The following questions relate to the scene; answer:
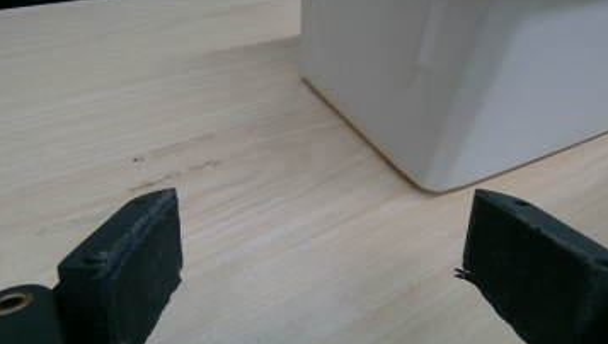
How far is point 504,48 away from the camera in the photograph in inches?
6.48

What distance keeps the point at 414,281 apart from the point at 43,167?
0.728 ft

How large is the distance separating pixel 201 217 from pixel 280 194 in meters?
0.04

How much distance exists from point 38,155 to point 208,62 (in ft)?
0.51

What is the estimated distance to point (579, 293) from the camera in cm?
6.9

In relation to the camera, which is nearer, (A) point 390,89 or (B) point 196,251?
(B) point 196,251

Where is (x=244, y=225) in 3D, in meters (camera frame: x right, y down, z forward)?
(-0.032, 0.029, 0.195)

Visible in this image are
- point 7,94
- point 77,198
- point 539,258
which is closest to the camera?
point 539,258

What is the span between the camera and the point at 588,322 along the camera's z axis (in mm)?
69

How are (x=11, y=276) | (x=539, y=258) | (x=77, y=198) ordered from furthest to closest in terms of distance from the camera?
(x=77, y=198) → (x=11, y=276) → (x=539, y=258)

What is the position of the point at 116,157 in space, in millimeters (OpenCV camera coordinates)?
(-118, -9, 228)

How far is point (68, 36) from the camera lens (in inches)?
13.70

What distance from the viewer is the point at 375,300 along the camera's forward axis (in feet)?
0.55

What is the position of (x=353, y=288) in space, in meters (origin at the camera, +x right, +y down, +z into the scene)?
(0.023, 0.054, 0.171)

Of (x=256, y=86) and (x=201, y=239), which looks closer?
(x=201, y=239)

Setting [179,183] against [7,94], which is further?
[7,94]

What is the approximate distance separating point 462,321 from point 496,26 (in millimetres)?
127

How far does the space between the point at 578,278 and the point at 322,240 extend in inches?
5.07

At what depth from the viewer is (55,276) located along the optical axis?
166mm

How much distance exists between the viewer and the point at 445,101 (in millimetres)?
183

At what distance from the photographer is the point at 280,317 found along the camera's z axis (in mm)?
159

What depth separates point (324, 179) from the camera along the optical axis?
0.734 feet

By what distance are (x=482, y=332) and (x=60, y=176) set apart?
23.8 cm
